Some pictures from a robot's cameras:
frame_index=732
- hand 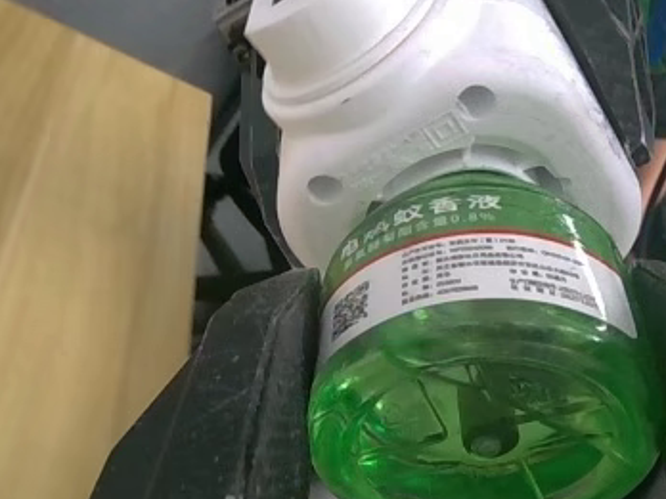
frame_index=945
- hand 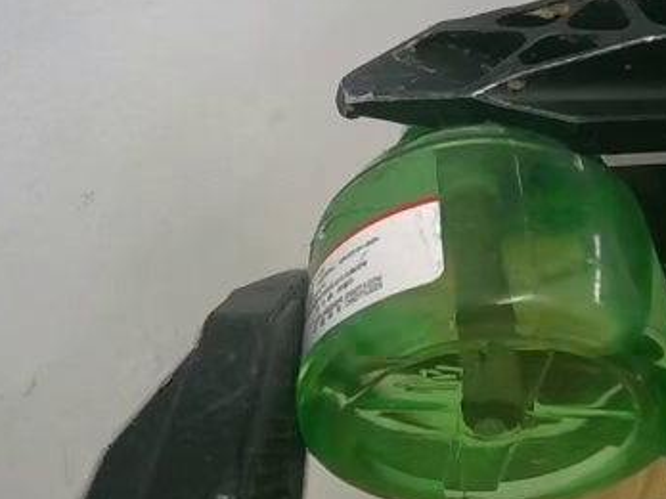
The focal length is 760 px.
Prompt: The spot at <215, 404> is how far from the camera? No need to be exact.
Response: 7 cm

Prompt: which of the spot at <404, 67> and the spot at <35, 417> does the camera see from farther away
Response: The spot at <35, 417>

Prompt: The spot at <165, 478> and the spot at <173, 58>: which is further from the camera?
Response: The spot at <173, 58>

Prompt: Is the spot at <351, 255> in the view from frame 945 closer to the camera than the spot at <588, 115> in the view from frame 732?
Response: Yes

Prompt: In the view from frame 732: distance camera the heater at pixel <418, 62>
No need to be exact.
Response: 10 cm

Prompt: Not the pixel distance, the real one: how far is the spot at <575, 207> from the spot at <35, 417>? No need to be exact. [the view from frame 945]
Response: 24 cm

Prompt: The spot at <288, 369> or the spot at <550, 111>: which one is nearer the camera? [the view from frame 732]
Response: The spot at <288, 369>

